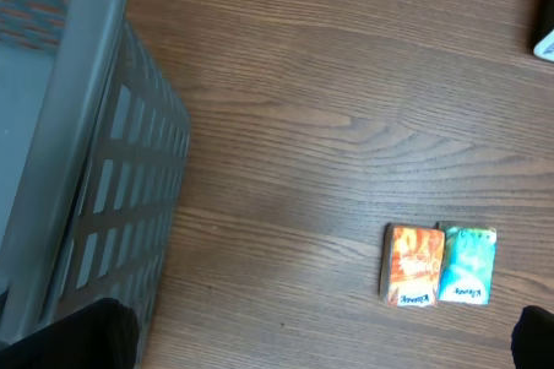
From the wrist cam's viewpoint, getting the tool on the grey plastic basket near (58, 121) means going up.
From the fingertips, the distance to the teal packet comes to 12.5 in.
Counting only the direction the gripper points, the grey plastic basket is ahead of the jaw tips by 1.6 in.
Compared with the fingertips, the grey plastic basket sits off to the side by 3.0 in to the left.
